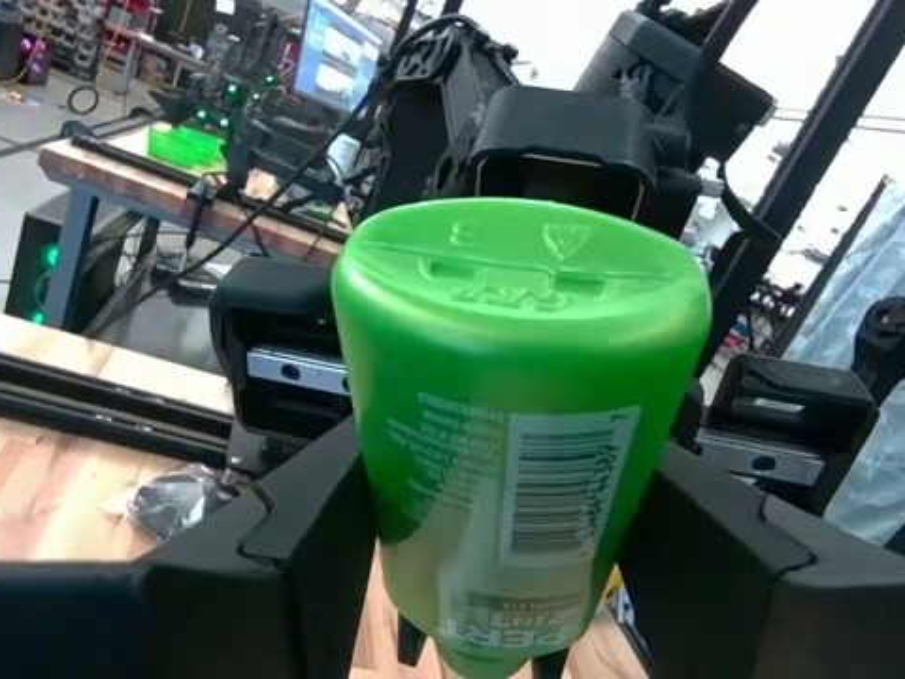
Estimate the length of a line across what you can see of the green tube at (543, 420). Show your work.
Real size ≈ 6.5 cm
Endpoints: (502, 198), (582, 632)
Size in the image = √((582 − 502)² + (632 − 198)²) = 441 px
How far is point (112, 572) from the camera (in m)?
0.035
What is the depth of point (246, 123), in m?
1.586
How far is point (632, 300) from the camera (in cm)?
6.4
